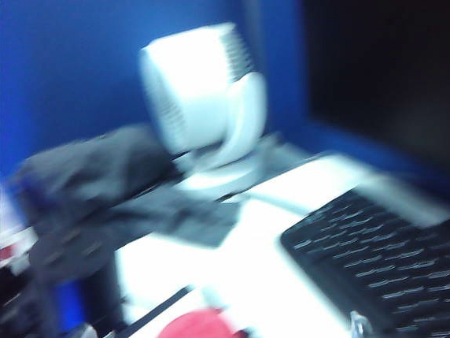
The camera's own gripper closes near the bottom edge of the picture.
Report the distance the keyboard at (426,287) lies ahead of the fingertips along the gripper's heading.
200 millimetres

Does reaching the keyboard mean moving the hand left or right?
right

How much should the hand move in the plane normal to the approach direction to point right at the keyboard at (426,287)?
right 179 millimetres, down 196 millimetres

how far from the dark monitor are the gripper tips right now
324 millimetres

